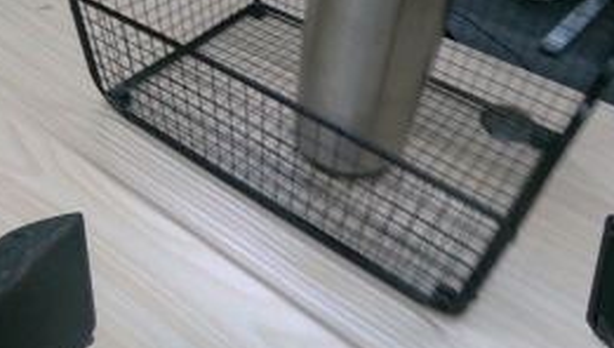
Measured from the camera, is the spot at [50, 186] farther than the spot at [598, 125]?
No.

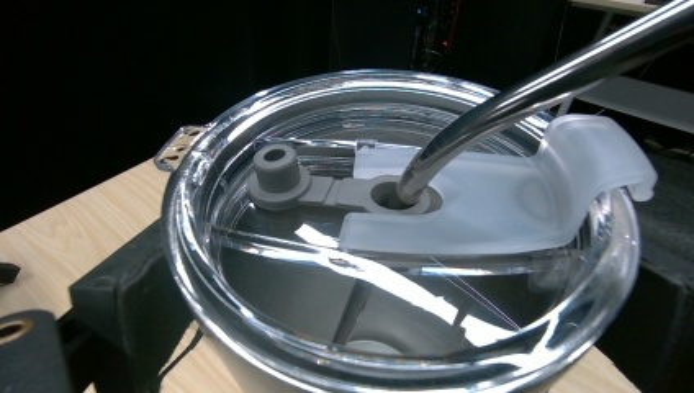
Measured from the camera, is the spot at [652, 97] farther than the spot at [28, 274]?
Yes.

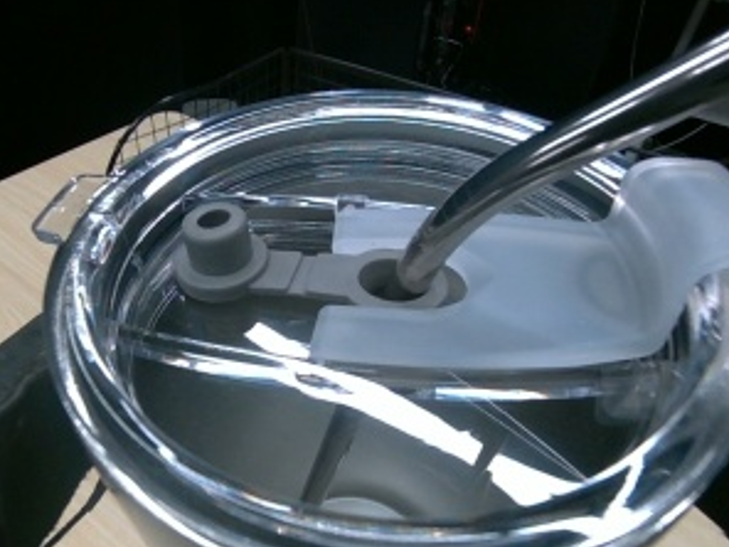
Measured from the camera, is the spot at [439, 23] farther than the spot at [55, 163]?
Yes.

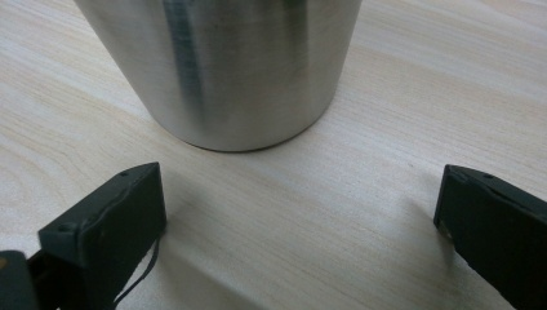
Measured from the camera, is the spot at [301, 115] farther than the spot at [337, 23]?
Yes.

